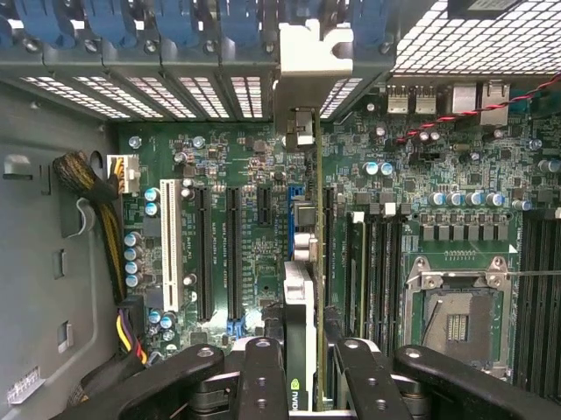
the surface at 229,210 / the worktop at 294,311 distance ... No worktop visible.
the surface at 129,97 camera depth ... 0.165 metres.
the surface at 54,154 depth (from camera) ... 0.171 metres.
